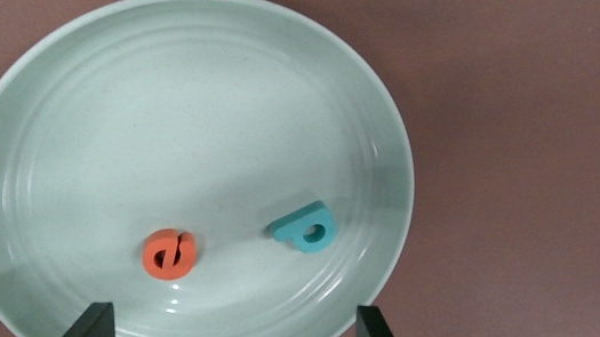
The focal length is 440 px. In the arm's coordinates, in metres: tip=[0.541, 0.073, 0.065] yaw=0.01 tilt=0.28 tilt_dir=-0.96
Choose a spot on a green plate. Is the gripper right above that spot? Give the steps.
Green plate: pixel (47, 111)
Going straight down, the gripper lands at: (224, 231)
Gap right in the image ≈ -0.071 m
Gap up in the image ≈ 0.069 m
Image right, in the arm's axes = (cos(yaw), sin(yaw)) = (cos(0.01), sin(0.01)) = (1.000, 0.010)
Image up, in the arm's axes = (-sin(yaw), cos(yaw)) = (-0.010, 1.000)
Move = gap right × image right + gap up × image up = -0.071 × (1.000, 0.010) + 0.069 × (-0.010, 1.000) = (-0.072, 0.068) m
Target = tip + move = (0.541, 0.073) + (-0.072, 0.068) = (0.469, 0.141) m
Distance to move = √((-0.072)² + 0.068²) = 0.099 m
Lined up (within 0.02 m)? 0.099 ≥ 0.02, so no
